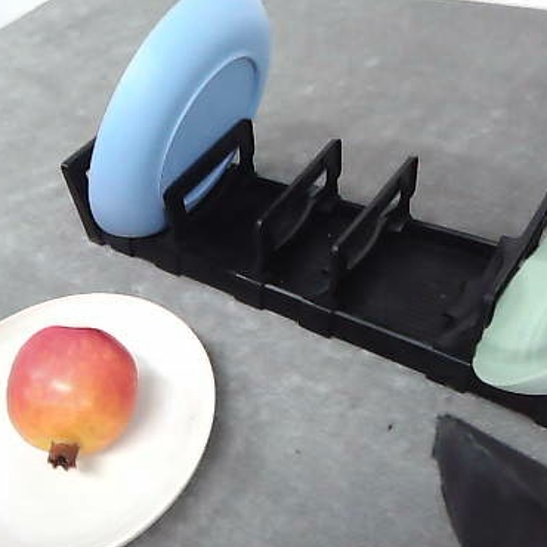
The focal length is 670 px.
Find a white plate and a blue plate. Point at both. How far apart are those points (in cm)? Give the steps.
White plate: pixel (8, 516), depth ≈ 38.8 cm
Blue plate: pixel (192, 80), depth ≈ 42.3 cm
Offset across the image ≈ 28.4 cm
Depth offset = 42.3 - 38.8 = 3.5 cm
Total distance = √(offset across the image² + depth offset²) = √(28.4² + 3.5²) = 28.6 cm
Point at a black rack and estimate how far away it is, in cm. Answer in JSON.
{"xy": [402, 287], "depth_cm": 46.1}
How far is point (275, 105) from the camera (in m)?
0.670
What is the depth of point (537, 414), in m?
0.372
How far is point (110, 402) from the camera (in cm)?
38.5
